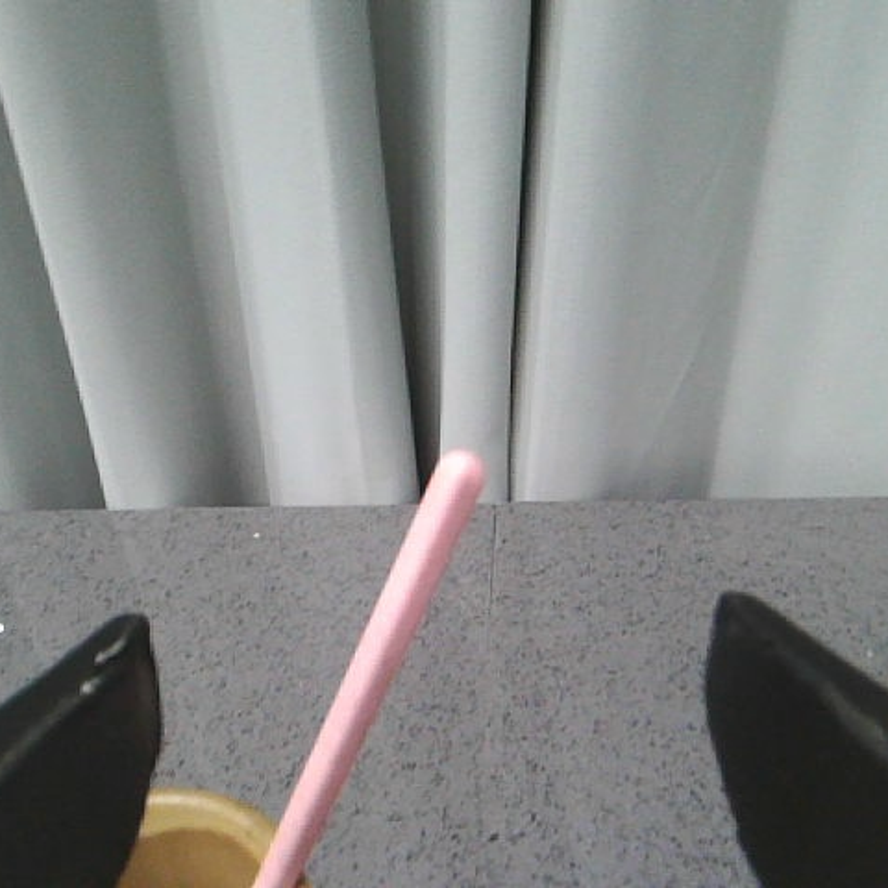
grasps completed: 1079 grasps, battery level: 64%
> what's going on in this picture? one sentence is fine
a pink stick leans up from a yellowish-brown round container on a speckled grey surface, with pale grey curtains behind and dark gripper fingers at the sides.
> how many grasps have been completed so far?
1079 grasps
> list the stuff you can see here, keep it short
pink stick, yellowish-brown container, grey curtains, speckled surface, gripper fingers
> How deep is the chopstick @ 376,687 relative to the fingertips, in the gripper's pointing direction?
1.6 inches
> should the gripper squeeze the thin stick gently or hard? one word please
gently
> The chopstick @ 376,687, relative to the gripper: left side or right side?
left
